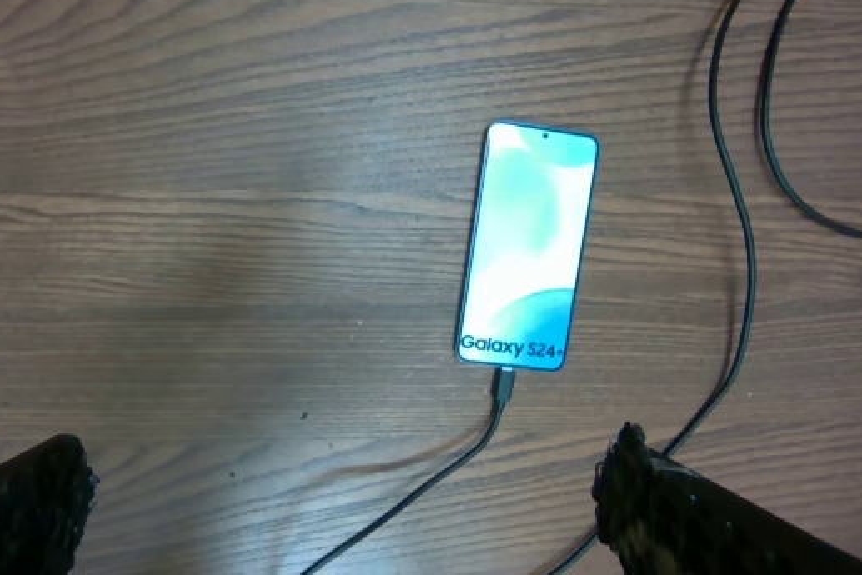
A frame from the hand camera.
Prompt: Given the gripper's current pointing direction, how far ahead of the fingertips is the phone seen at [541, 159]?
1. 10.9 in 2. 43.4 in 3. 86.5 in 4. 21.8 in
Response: 1

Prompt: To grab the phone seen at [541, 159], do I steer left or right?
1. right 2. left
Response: 1

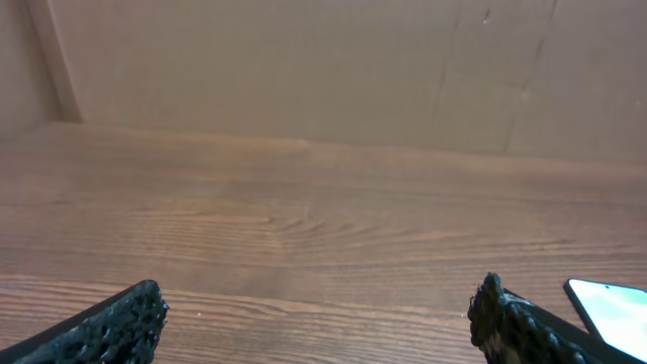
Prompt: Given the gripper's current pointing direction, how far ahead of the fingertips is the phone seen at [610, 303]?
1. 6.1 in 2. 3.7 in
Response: 1

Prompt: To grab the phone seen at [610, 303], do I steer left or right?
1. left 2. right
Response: 2

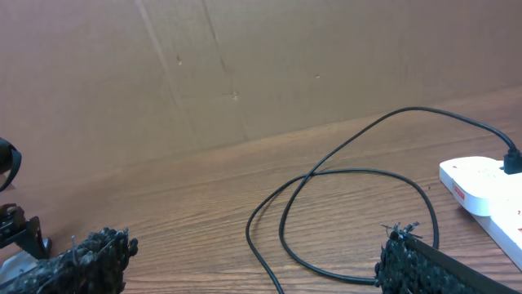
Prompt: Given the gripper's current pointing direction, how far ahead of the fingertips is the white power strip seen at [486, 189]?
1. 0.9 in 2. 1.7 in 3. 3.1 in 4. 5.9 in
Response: 4

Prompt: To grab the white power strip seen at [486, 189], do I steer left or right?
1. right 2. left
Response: 1

